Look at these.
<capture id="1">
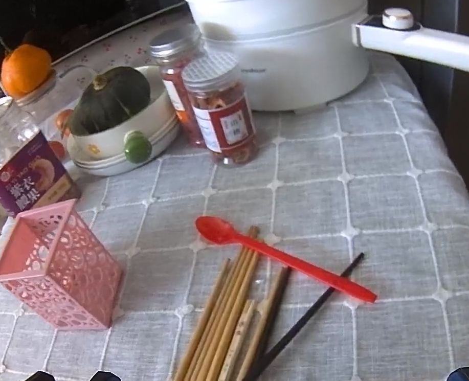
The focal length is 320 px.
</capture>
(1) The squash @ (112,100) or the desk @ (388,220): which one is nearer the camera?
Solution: The desk is the nearer one.
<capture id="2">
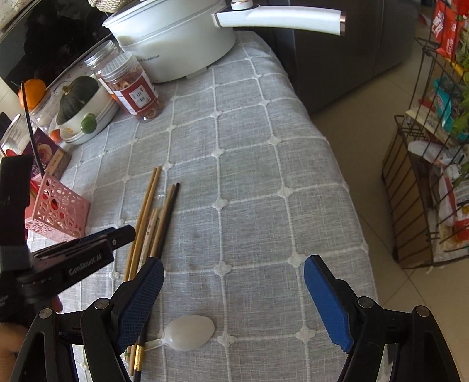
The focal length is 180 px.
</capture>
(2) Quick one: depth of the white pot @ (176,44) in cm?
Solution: Roughly 28.2 cm from the viewpoint.
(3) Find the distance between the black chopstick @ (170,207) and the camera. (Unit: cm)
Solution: Close to 24.9 cm.
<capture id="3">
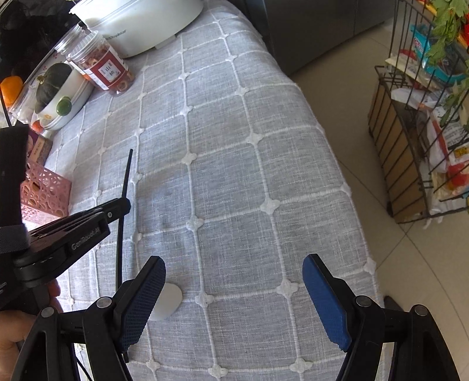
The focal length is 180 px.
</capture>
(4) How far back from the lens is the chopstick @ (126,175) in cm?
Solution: It's roughly 23.9 cm from the lens.
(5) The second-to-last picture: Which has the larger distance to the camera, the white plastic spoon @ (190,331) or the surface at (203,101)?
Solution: It would be the surface at (203,101).
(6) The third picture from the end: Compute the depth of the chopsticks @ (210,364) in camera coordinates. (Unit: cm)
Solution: Roughly 26.5 cm from the viewpoint.
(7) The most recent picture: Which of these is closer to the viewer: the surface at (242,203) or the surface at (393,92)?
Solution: The surface at (242,203), by the look of it.
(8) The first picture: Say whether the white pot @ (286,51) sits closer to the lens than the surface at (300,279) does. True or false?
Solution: false
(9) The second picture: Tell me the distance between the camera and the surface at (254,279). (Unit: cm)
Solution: 19.2 cm.
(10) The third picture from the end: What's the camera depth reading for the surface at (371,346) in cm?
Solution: 24.4 cm from the camera.
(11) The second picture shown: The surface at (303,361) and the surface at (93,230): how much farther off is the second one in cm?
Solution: 12.6 cm farther.
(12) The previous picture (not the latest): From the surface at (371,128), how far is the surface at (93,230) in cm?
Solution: approx 76.3 cm
